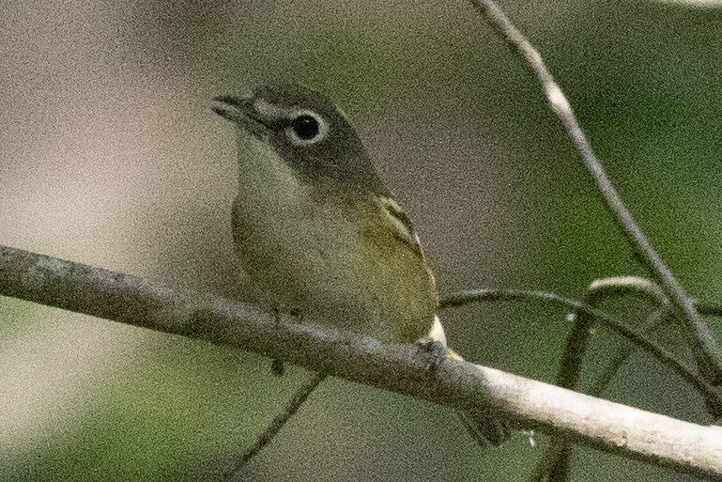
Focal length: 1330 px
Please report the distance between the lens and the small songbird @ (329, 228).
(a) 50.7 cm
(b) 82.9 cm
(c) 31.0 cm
(c)

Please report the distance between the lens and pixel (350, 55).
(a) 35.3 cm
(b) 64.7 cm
(a)

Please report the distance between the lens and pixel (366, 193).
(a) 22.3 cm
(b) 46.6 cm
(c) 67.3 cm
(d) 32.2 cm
(d)

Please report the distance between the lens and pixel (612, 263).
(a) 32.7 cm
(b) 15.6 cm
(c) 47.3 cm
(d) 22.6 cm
(a)

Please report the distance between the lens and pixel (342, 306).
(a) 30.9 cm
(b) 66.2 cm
(a)

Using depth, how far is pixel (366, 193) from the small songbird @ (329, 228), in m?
0.018 m

